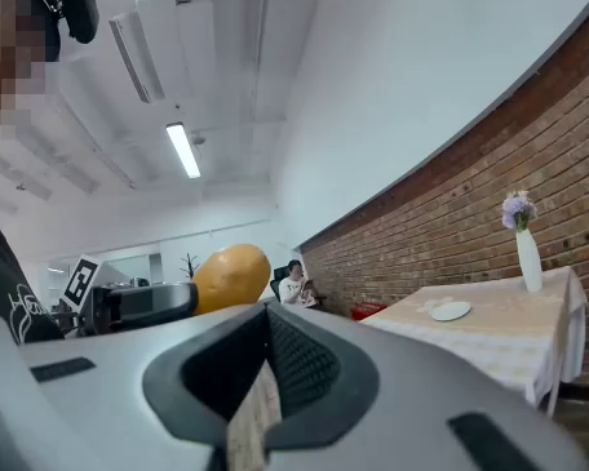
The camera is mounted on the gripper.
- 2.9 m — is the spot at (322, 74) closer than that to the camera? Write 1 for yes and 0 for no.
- 1
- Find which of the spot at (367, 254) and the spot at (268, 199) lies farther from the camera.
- The spot at (268, 199) is the farther one.
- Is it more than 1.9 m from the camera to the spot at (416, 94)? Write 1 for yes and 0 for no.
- 0
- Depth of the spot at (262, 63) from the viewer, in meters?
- I'd estimate 1.6 m.
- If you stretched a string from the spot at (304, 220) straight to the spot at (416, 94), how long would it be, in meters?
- About 2.2 m apart.
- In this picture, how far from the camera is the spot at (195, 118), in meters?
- The depth is 2.1 m.
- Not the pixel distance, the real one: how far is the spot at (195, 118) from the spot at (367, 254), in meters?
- I get 2.7 m.
